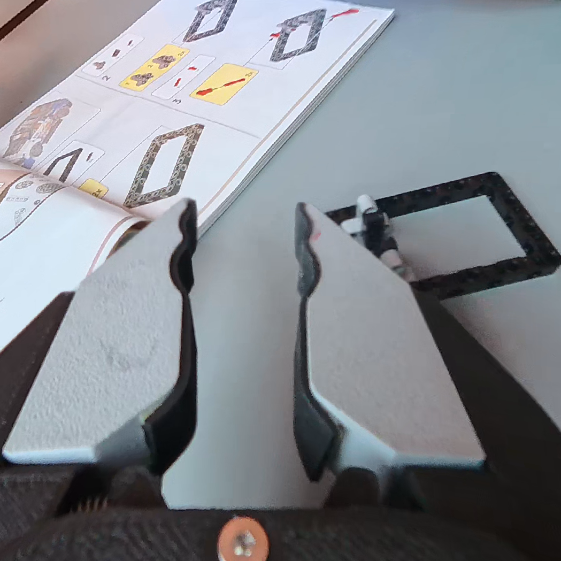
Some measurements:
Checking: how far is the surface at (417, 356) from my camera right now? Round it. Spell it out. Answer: Eight centimetres.
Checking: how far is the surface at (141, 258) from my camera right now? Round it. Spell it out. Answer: Ten centimetres.
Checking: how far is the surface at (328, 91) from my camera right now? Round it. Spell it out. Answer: Twenty-seven centimetres.
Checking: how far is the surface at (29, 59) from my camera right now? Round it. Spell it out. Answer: Thirty-five centimetres.
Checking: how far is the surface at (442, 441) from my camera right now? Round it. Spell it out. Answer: Seven centimetres.
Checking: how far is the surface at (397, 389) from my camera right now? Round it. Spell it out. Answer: Eight centimetres.
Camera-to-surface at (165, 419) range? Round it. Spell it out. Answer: Seven centimetres.
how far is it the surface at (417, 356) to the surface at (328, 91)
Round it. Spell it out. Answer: Twenty-three centimetres.
